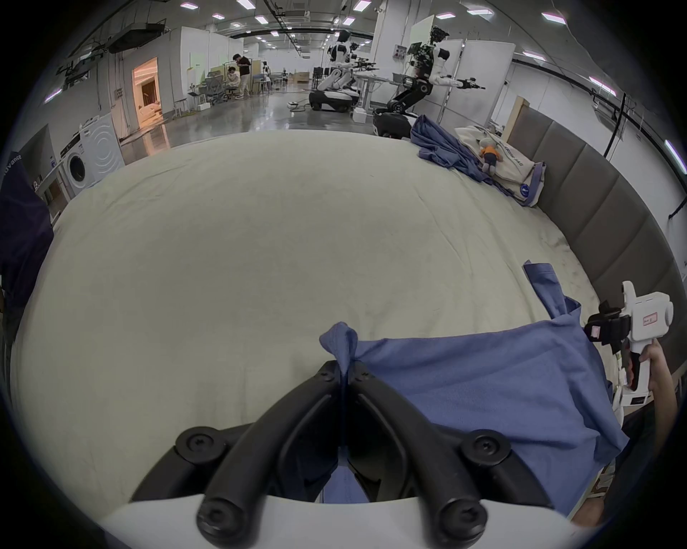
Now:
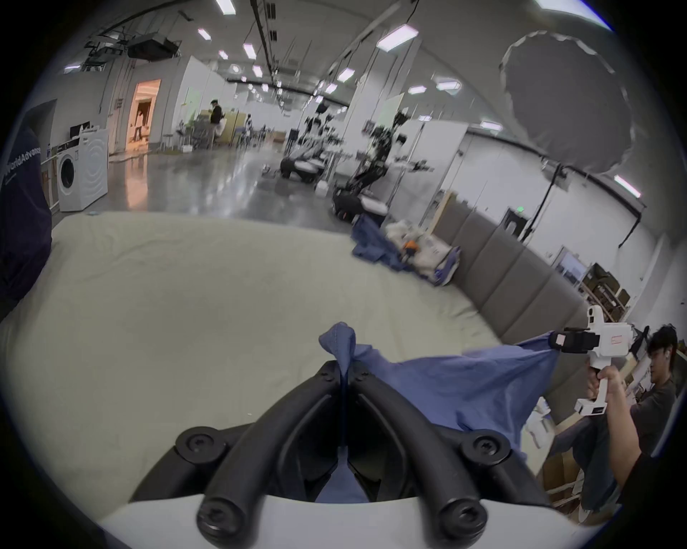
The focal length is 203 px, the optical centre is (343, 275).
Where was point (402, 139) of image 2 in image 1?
[443, 56]
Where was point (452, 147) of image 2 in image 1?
[501, 67]
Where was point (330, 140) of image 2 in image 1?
[359, 66]
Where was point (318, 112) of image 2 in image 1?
[340, 41]
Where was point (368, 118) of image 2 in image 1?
[398, 43]
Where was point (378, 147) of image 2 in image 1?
[418, 65]
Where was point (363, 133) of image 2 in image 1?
[395, 58]
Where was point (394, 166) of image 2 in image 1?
[440, 81]
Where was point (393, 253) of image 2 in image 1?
[470, 159]
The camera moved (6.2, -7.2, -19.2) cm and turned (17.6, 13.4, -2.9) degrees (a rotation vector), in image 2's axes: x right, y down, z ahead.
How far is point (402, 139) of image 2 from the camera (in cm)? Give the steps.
Match in image 1: (443, 56)
Lens distortion: too large to triangulate
Depth by eye ≈ 186.6 cm
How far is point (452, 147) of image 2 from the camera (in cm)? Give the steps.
Match in image 1: (501, 67)
Lens distortion: too large to triangulate
Depth by eye ≈ 199.5 cm
